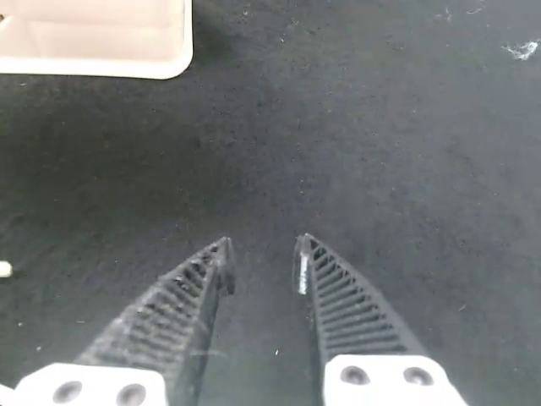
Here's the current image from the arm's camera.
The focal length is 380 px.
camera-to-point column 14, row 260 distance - 6.8 inches
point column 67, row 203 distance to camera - 7.2 inches
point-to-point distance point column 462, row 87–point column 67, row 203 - 9.0 inches
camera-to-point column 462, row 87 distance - 9.2 inches
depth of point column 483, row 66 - 9.4 inches
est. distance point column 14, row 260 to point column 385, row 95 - 8.2 inches
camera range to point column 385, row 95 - 8.8 inches
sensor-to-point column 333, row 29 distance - 9.2 inches
